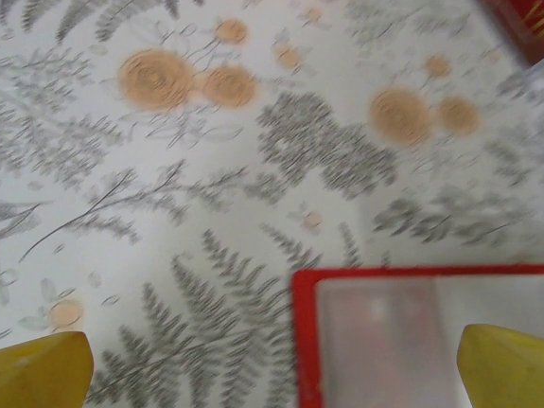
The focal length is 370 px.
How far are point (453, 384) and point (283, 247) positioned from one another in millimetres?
106

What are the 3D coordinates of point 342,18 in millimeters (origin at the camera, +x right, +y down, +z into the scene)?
(47, -124, 248)

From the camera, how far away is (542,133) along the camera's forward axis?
25.1cm

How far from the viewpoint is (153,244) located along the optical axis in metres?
0.18

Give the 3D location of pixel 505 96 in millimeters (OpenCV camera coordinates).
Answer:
(161, -74, 255)

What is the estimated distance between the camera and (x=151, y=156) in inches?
7.53

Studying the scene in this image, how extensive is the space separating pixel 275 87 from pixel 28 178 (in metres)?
0.14

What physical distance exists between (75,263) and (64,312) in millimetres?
22

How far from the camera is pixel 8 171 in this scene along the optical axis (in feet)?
0.57

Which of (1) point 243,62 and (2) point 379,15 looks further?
(2) point 379,15

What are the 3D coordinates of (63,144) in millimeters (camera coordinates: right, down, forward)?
(-105, -30, 184)

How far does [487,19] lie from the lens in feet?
0.90

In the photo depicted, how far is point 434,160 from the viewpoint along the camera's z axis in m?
0.23

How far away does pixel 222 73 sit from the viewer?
21.6cm

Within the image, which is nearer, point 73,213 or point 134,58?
point 73,213

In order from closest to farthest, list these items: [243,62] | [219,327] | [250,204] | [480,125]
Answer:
[219,327], [250,204], [243,62], [480,125]

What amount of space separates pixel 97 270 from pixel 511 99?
28.0cm

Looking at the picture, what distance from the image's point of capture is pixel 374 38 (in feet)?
0.81

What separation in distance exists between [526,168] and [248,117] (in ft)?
0.60

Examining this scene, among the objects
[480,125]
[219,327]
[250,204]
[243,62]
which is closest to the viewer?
[219,327]

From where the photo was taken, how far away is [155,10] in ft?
0.72

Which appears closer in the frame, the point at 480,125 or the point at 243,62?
the point at 243,62

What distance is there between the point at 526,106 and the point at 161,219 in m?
0.25
